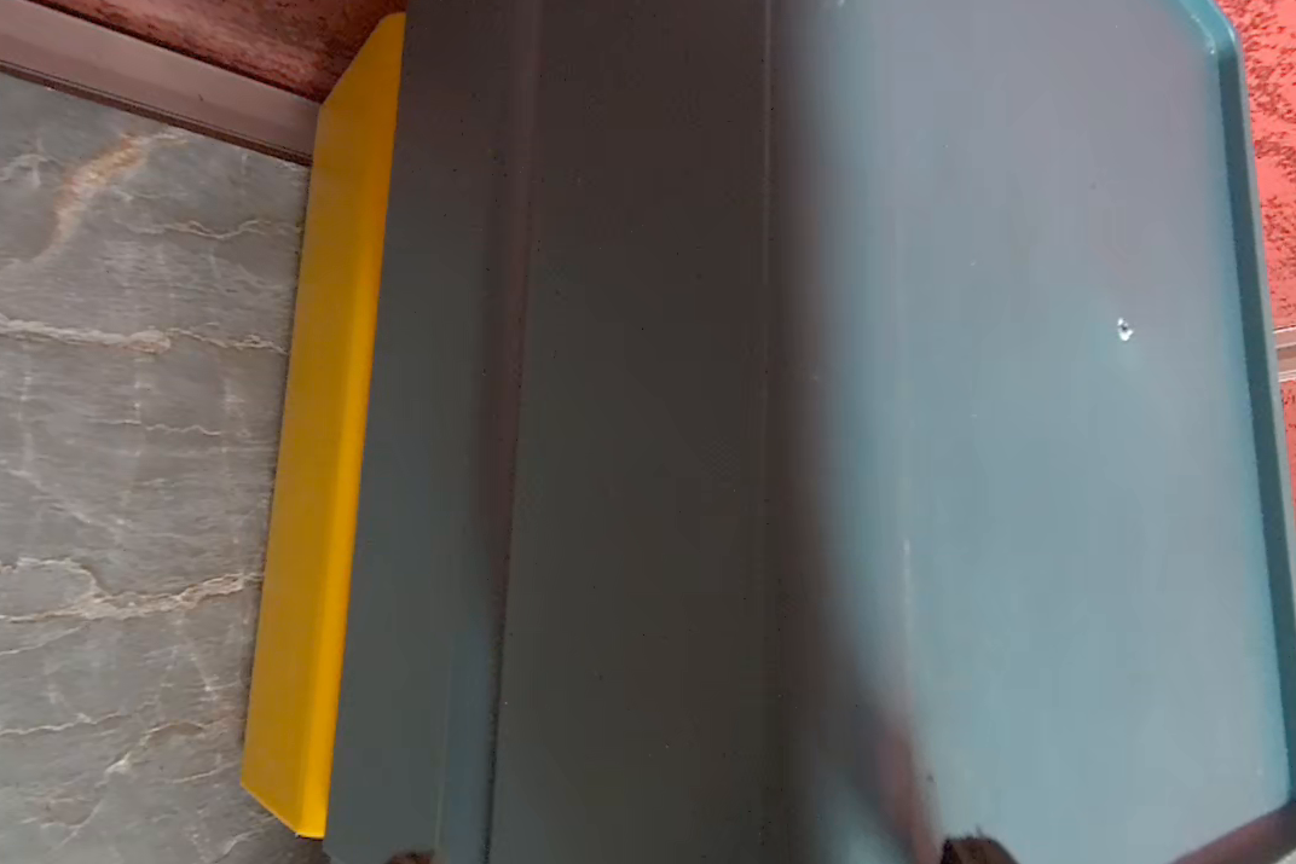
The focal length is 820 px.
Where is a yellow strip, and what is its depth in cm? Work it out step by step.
Position in the image: (327, 401)
Edges: (281, 819), (362, 49)
Size in pixels = √((362 - 281)² + (819 - 49)²) = 774 px
Physical size ≈ 19.8 cm
Distance from the camera = focal length · physical size / size in pixels = 820 · 19.8 / 774 = 21.0 cm
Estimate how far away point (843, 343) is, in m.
0.093
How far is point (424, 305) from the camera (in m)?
0.179
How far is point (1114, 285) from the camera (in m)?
0.155
